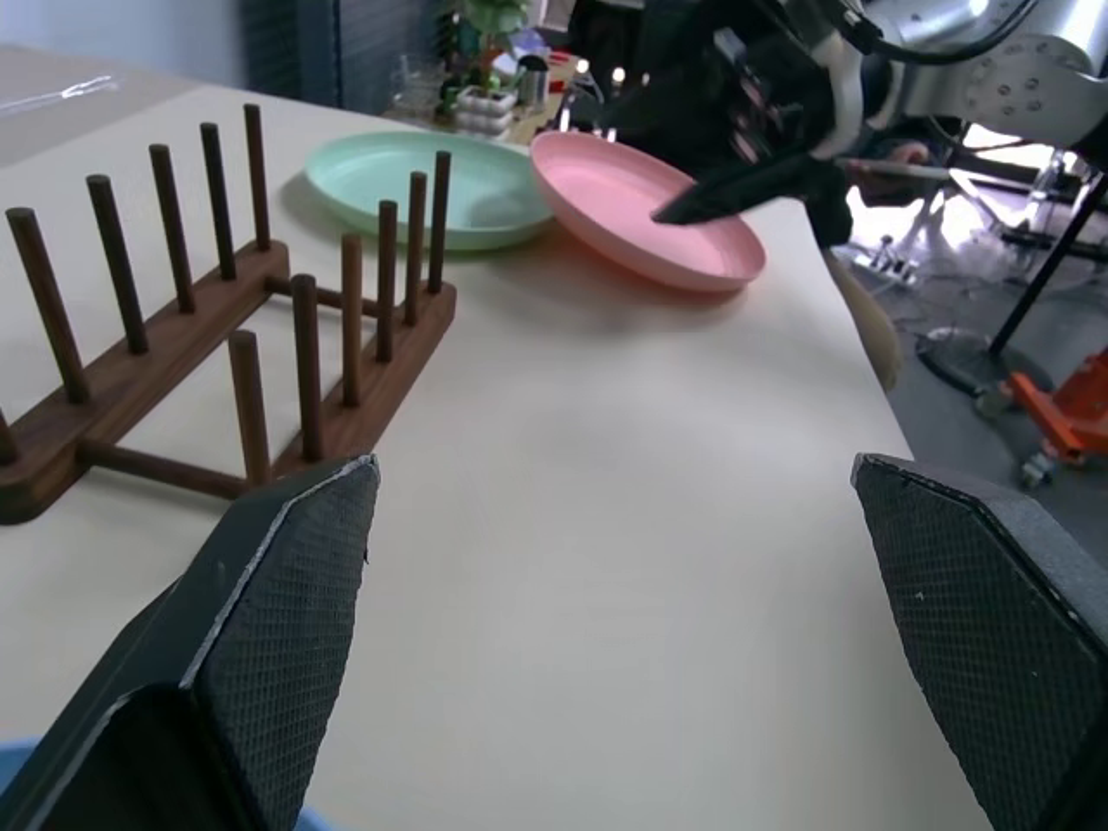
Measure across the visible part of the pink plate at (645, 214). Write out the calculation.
Real span ≈ 18.6 cm
Edges: (533, 158), (759, 271)
Span in pixels = √((759 − 533)² + (271 − 158)²) = 253 px
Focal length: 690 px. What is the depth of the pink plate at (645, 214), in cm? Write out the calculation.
Distance = focal length × real span ÷ span in pixels = 690 × 18.6 ÷ 253 = 50.7 cm
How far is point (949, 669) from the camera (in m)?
0.08
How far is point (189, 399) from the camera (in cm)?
30.6
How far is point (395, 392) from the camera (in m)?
0.32
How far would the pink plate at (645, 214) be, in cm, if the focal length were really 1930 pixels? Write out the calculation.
Distance = focal length × real span ÷ span in pixels = 1930 × 18.6 ÷ 253 = 141.9 cm
